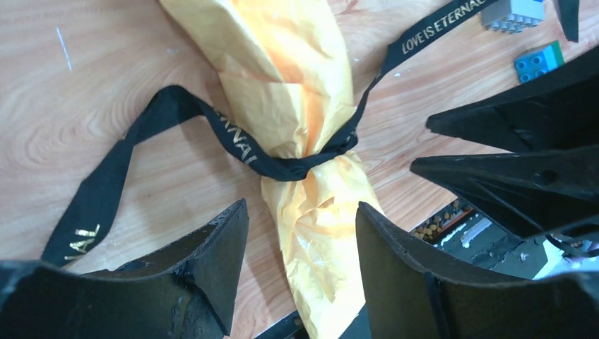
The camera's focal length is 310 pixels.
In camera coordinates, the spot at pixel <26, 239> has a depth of sixteen centimetres.
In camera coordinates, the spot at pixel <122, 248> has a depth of eighteen centimetres.
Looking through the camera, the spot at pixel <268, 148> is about eighteen centimetres away.
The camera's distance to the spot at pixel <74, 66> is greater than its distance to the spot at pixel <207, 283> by nine centimetres.
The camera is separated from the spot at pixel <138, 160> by eighteen centimetres.
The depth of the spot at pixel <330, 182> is nineteen centimetres.
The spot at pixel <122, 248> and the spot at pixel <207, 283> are twelve centimetres apart.
